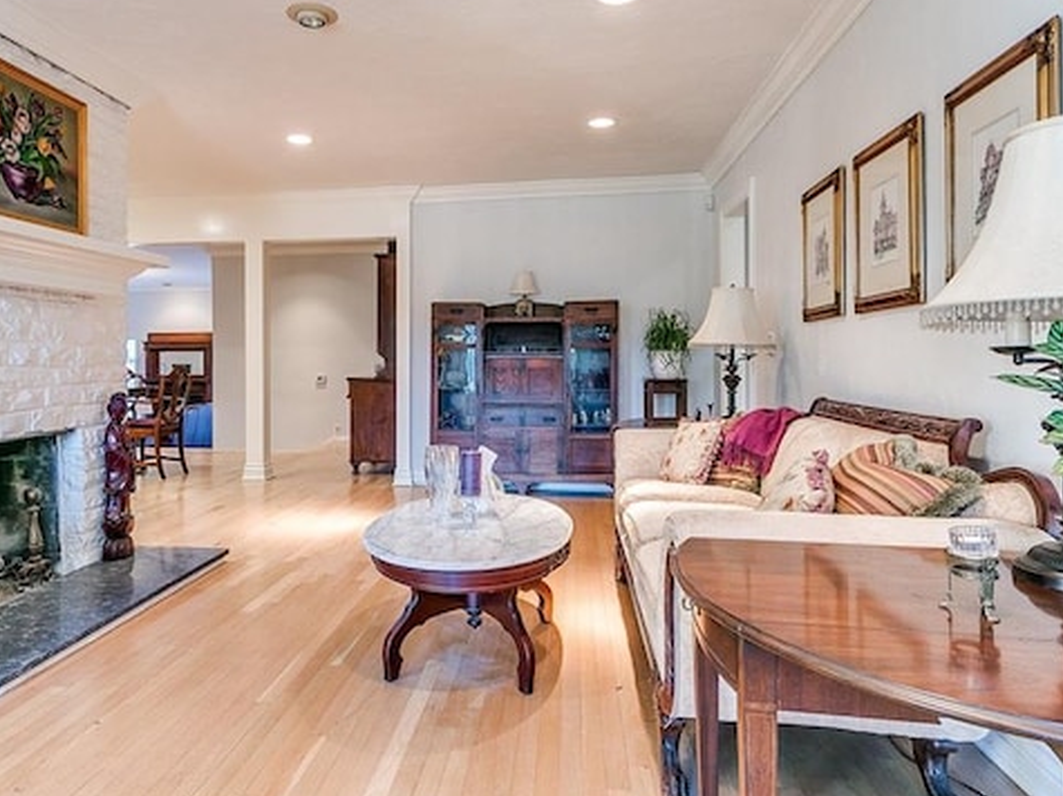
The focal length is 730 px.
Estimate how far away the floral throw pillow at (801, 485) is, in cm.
217.0
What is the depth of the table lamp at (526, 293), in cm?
588.7
